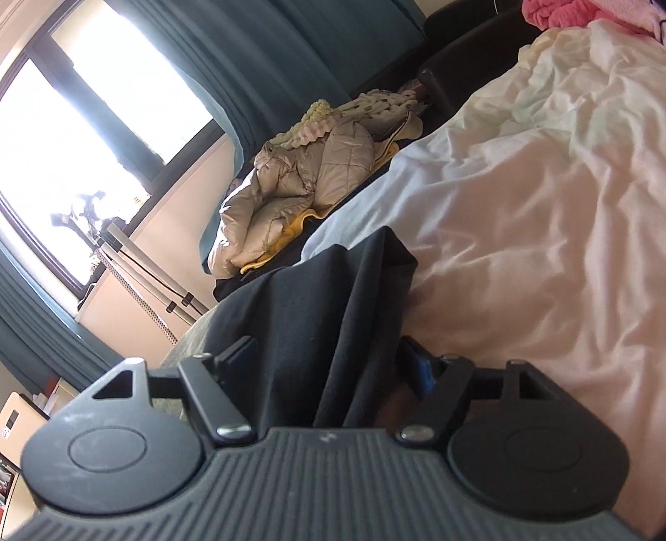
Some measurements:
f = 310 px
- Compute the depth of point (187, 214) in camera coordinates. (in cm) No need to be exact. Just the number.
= 126
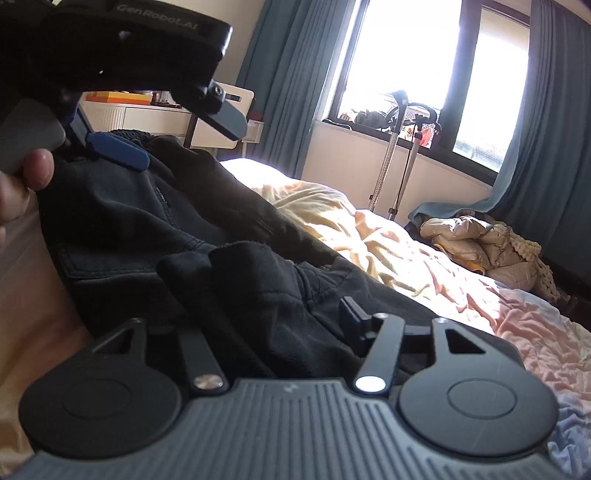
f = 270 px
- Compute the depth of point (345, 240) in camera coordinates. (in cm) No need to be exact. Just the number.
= 43
